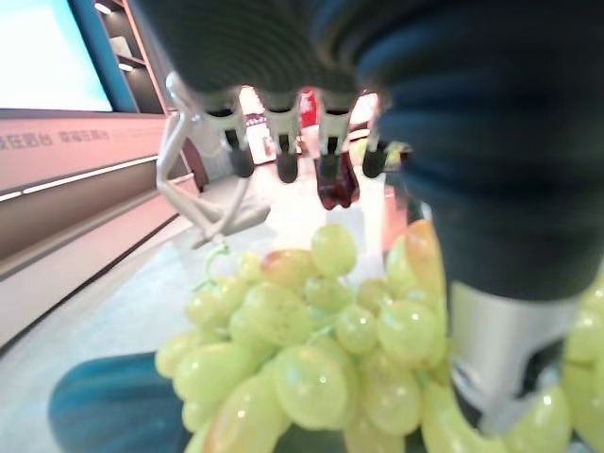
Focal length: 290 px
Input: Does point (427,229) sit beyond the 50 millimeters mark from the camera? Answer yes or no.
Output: Yes.
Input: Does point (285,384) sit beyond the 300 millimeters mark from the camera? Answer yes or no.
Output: No.
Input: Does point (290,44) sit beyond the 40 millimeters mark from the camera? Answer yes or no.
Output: Yes.
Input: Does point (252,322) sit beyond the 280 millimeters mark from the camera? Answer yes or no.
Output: No.
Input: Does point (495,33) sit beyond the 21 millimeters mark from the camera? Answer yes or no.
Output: Yes.
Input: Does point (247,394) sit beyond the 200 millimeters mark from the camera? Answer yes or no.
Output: No.
